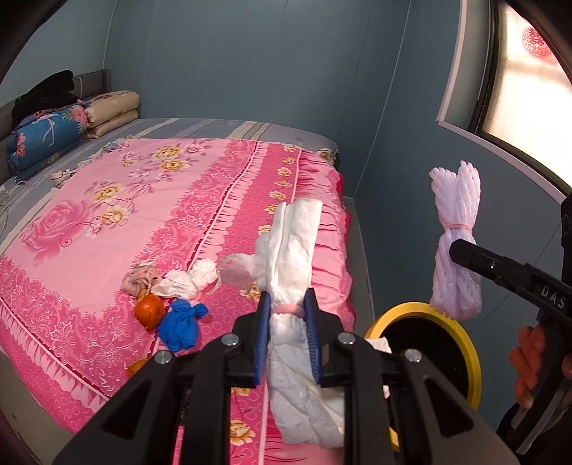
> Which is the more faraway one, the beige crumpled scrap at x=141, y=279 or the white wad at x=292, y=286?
beige crumpled scrap
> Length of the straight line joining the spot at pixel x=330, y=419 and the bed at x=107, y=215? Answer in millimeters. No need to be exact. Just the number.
682
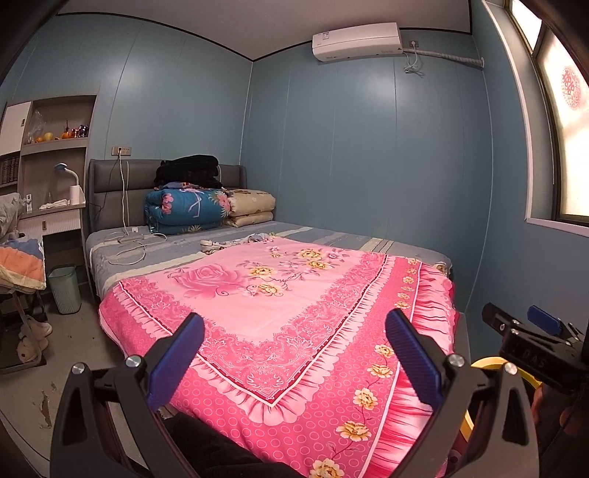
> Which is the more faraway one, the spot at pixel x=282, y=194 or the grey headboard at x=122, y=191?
spot at pixel x=282, y=194
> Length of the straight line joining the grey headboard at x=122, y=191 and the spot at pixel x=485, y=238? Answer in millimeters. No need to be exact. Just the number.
2980
